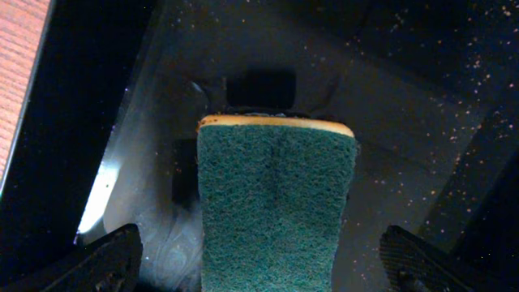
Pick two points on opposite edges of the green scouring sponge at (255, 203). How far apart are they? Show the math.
Physical size ≈ 5.4 cm
Edges: (201, 203), (345, 203)
Apparent size = 345 - 201 = 144 px
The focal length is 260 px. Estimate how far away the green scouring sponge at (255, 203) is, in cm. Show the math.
Depth = focal length × physical size / apparent size = 260 × 5.4 / 144 = 9.8 cm
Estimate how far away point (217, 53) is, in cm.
11.1
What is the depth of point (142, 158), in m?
0.118
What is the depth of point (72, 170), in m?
0.102
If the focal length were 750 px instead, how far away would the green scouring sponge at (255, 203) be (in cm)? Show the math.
Depth = focal length × physical size / apparent size = 750 × 5.4 / 144 = 28.1 cm
